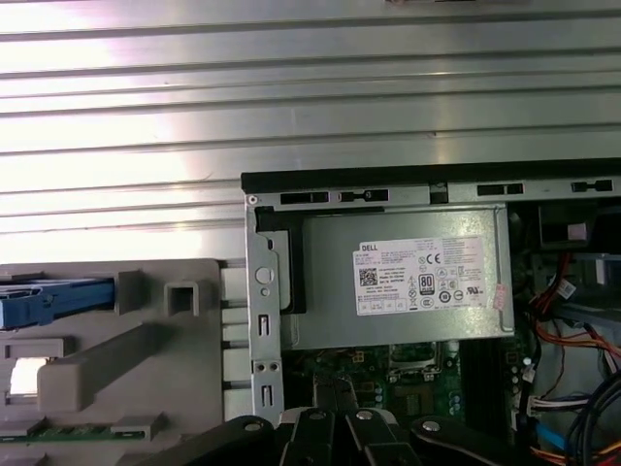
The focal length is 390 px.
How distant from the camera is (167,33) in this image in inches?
15.06

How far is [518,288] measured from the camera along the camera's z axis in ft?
1.164

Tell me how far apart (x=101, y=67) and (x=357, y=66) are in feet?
0.844

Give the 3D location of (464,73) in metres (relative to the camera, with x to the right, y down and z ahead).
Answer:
(0.157, -0.167, 0.389)

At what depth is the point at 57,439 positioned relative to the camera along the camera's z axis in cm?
33.9

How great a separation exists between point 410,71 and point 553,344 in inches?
11.76

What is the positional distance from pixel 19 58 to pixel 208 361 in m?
0.355

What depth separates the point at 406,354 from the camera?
36.0 cm

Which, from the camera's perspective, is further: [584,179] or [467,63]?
[467,63]

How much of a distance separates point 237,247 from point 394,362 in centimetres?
18.6

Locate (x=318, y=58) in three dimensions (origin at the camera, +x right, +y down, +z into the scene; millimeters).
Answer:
(8, -180, 386)

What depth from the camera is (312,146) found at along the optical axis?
384 mm

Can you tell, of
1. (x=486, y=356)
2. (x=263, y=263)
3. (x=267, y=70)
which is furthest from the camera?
(x=267, y=70)

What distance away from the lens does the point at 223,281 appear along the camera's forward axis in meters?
0.377

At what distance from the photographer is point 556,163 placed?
0.217 metres

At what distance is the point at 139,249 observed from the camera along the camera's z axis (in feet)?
1.232

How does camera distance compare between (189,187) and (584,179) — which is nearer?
(584,179)

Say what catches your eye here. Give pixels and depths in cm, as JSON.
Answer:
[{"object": "power supply box", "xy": [326, 282], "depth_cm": 22.1}]
